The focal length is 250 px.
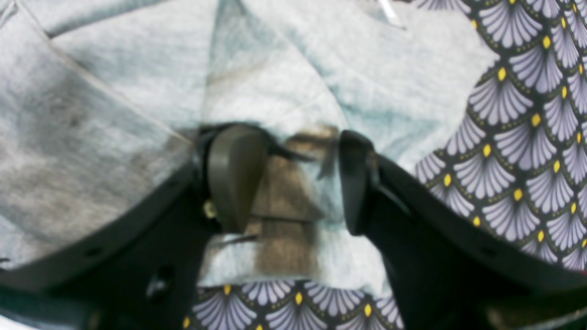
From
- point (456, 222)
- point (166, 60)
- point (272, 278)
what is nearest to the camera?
point (456, 222)

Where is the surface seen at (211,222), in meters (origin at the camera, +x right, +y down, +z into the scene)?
(-0.030, 0.021, 0.091)

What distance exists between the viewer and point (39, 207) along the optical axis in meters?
0.102

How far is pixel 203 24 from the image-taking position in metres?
0.083

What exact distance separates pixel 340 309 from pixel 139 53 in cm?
15.2

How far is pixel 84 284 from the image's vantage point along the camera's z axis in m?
0.047

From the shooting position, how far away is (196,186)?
80mm

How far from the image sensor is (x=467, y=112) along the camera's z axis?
0.434 feet

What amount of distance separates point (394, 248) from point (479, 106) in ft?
0.342

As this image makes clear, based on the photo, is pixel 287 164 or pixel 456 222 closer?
pixel 456 222

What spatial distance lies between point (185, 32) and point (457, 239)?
0.099 metres

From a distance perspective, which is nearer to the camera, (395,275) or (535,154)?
(395,275)

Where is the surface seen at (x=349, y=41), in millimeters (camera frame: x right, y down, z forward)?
(23, -50, 102)

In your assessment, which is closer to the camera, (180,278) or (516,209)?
(180,278)

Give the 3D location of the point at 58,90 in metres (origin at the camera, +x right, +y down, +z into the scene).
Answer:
(-0.084, -0.026, 0.088)

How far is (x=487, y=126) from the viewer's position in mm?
133

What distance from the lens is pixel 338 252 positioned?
0.405 feet

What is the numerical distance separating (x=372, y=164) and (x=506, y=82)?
0.110 m

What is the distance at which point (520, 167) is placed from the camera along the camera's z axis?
136 millimetres

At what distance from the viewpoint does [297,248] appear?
0.126m

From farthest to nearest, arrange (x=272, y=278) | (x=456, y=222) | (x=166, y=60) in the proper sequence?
(x=272, y=278) > (x=166, y=60) > (x=456, y=222)

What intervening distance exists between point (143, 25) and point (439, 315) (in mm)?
122

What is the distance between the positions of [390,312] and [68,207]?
0.167 m
